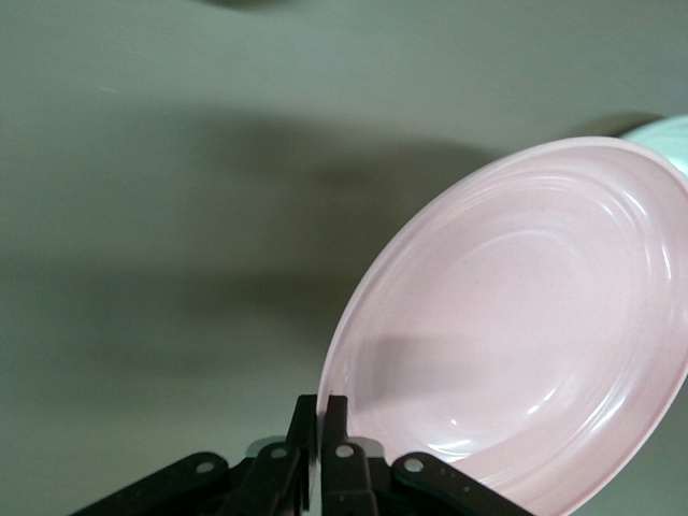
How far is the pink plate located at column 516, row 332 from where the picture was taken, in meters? Its depth is about 0.159 m.
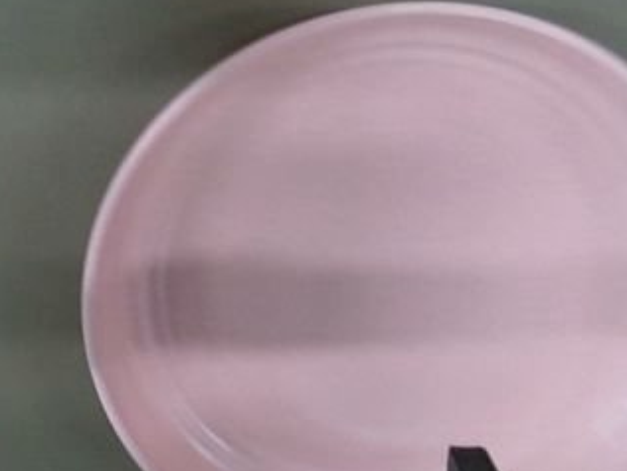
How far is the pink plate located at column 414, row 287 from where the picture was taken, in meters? Its depth is about 0.257 m.
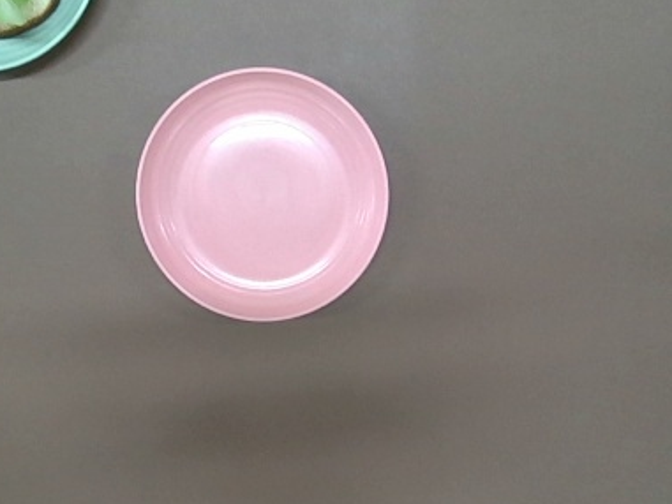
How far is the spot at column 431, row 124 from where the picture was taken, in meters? Its depth is about 0.566 m.
